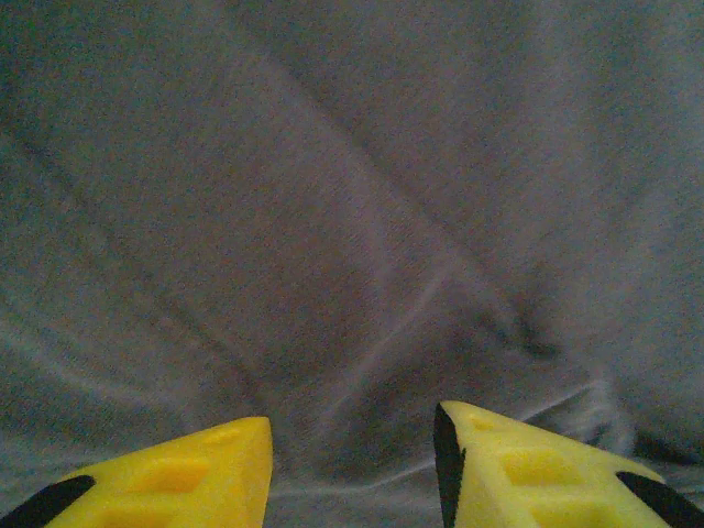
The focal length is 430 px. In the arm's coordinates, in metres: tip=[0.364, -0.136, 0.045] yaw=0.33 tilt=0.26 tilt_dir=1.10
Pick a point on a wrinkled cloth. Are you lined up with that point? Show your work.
Wrinkled cloth: pixel (331, 217)
Going straight down, the gripper lands at: (332, 356)
Offset right in the image ~ 0.001 m
Offset up in the image ~ 0.040 m
Image right, in the arm's axes = (cos(yaw), sin(yaw)) = (cos(0.33), sin(0.33)) = (0.946, 0.324)
Image up, in the arm's axes = (-sin(yaw), cos(yaw)) = (-0.324, 0.946)
Move = offset right * image right + offset up * image up = 0.001 * (0.946, 0.324) + 0.040 * (-0.324, 0.946) = (-0.012, 0.038) m
Target = tip + move = (0.364, -0.136) + (-0.012, 0.038) = (0.352, -0.098) m
Distance to move = sqrt((-0.012)**2 + 0.038**2) = 0.040 m
Lined up (within 0.02 m)? 0.040 >= 0.02, so no
